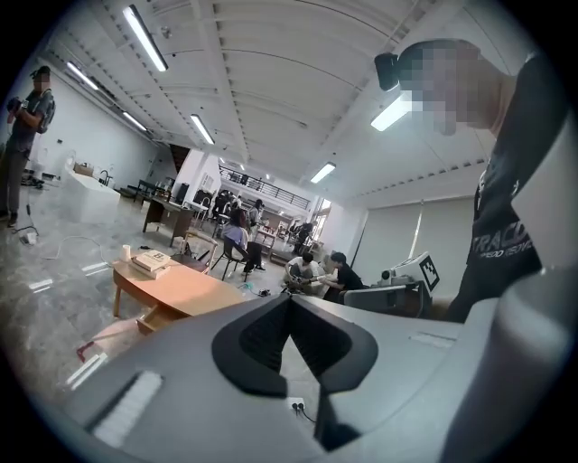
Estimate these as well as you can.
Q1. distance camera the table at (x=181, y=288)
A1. Its depth is about 72.3 cm.

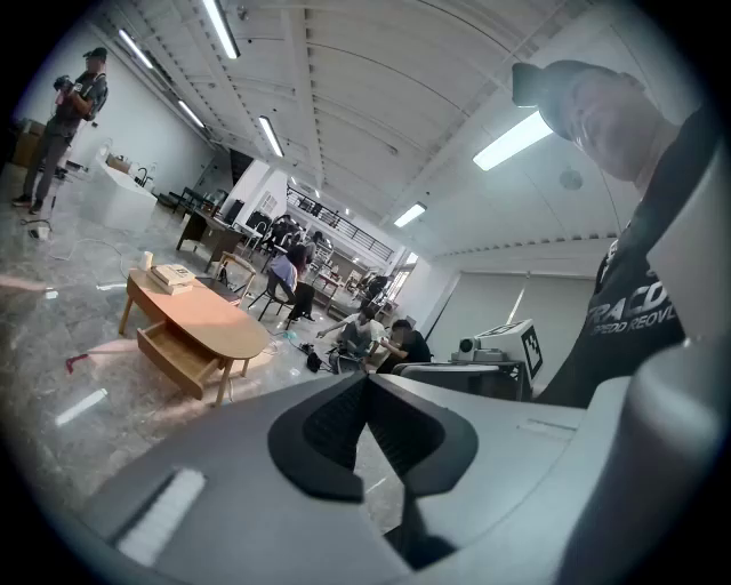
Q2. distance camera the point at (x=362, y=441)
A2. Its depth is about 115.0 cm.

